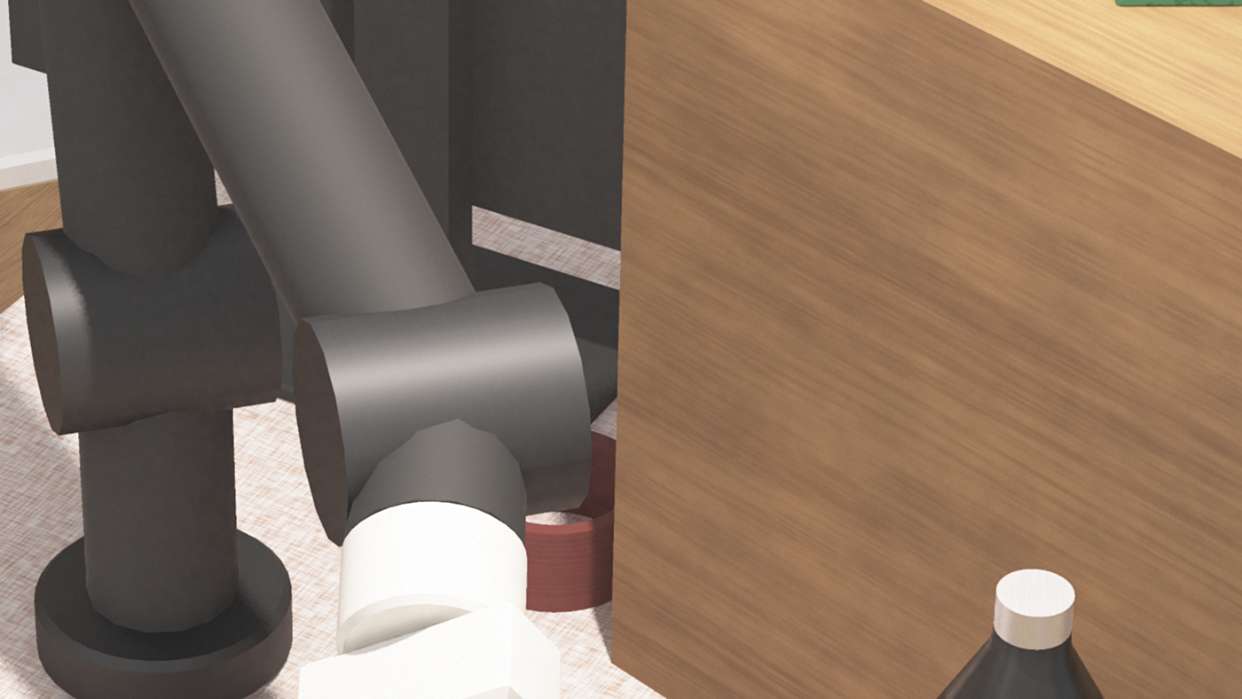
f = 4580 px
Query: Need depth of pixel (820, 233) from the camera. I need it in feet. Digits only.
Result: 6.5
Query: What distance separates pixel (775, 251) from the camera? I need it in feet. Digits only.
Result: 6.6
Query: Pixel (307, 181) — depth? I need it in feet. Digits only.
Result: 6.2
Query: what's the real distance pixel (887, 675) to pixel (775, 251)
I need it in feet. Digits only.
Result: 0.7
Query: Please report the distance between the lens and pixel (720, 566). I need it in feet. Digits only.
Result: 7.0
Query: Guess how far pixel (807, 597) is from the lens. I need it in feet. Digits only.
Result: 6.8
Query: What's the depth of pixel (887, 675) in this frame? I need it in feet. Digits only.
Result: 6.8
